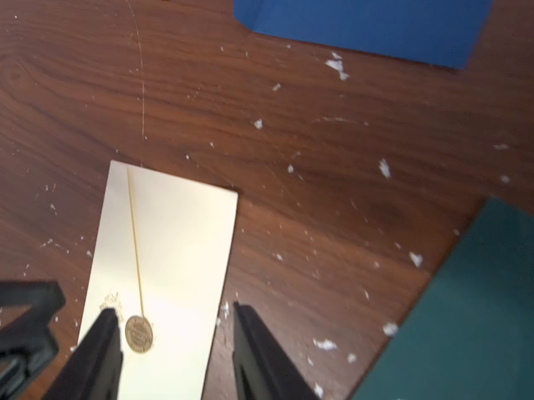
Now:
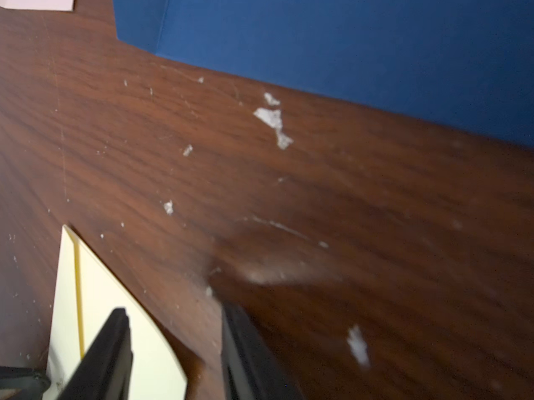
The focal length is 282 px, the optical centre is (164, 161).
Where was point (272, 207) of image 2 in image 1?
[336, 112]
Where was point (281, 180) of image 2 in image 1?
[341, 97]
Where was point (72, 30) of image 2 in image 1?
[164, 12]
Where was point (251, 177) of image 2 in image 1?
[322, 98]
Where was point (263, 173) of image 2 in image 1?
[329, 95]
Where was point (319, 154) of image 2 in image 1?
[362, 82]
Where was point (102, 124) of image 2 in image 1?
[194, 76]
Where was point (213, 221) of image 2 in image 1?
[295, 126]
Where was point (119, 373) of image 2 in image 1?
on the gripper
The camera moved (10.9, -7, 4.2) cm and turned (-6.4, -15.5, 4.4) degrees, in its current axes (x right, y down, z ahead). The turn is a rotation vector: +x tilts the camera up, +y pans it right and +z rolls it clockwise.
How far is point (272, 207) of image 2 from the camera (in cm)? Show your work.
In image 1: (336, 112)
Lens distortion: small
With the camera's turn undone = (336, 112) rotated by (6.4, 15.5, -4.4) degrees = (467, 41)
Disparity in x = 467 - 272 = 195 px
Pixels from centre = 467 - 164 = 303 px
Depth = (focal length * move right - pixels from centre * move ahead) / disparity = (282 * 10.9 - 303 * 4.2) / 195 = (3073.8 - 1272.6) / 195 = 1801.2 / 195 = 9.2 cm
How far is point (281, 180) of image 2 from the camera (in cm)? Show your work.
In image 1: (341, 97)
Lens distortion: small
With the camera's turn undone = (341, 97) rotated by (6.4, 15.5, -4.4) degrees = (475, 20)
Disparity in x = 475 - 281 = 194 px
Pixels from centre = 475 - 164 = 311 px
Depth = (focal length * move right - pixels from centre * move ahead) / disparity = (282 * 10.9 - 311 * 4.2) / 194 = (3073.8 - 1306.2) / 194 = 1767.6 / 194 = 9.1 cm
